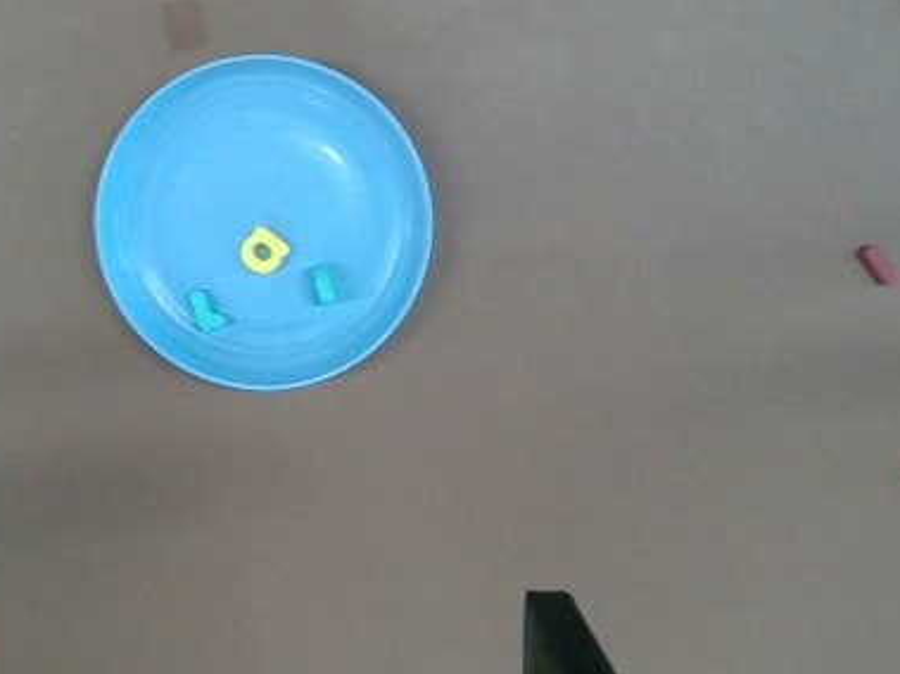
1. Let's figure out how wide the blue plate is. Measure in cm.
19.7 cm.
